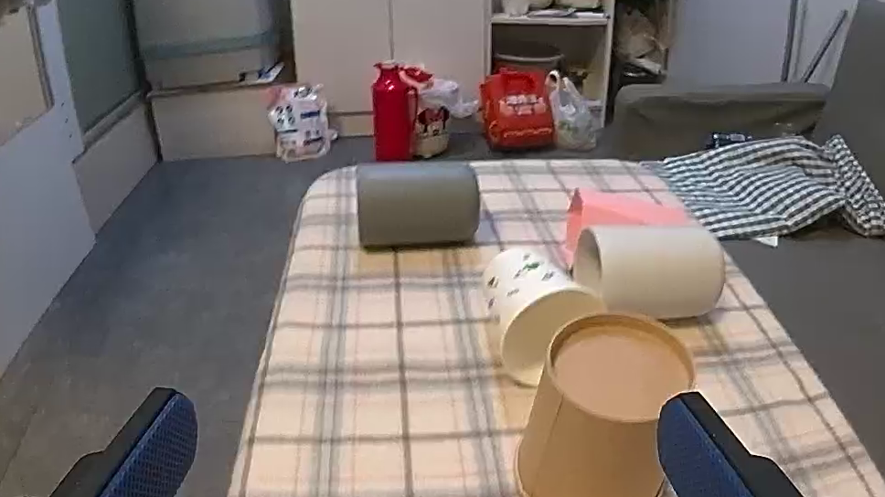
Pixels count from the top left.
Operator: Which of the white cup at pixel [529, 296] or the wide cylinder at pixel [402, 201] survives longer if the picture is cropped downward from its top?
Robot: the white cup
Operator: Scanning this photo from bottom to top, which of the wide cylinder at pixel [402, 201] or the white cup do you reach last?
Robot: the wide cylinder
